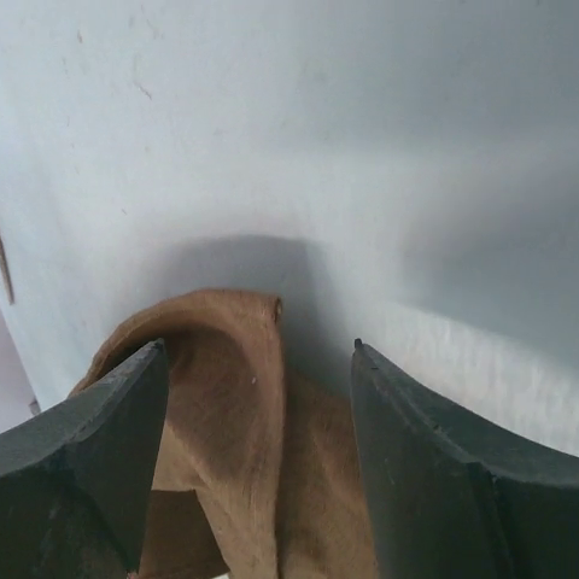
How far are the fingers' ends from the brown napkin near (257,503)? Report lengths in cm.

approximately 6 centimeters

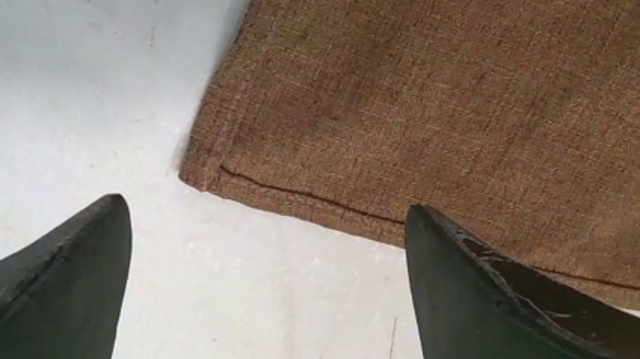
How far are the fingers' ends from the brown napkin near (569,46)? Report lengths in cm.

approximately 11 centimeters

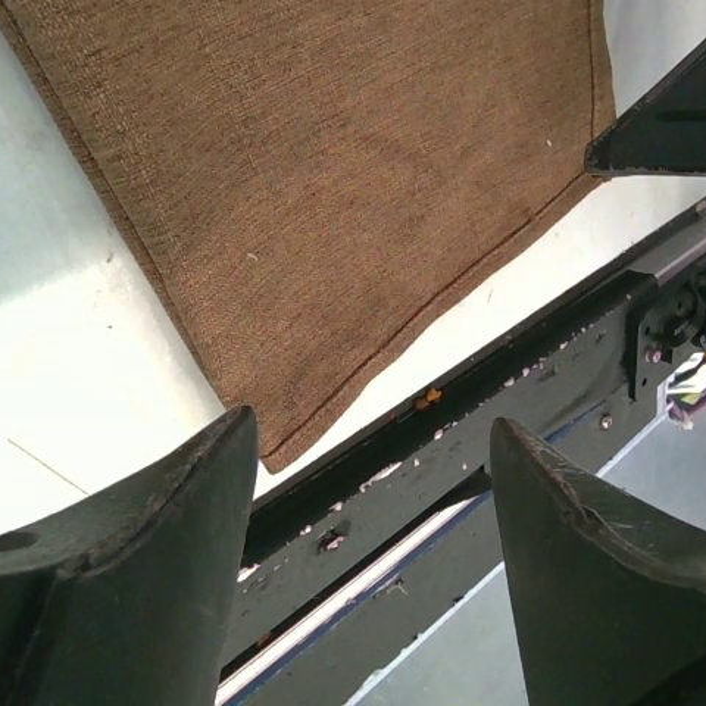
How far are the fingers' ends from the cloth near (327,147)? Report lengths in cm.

approximately 11 centimeters

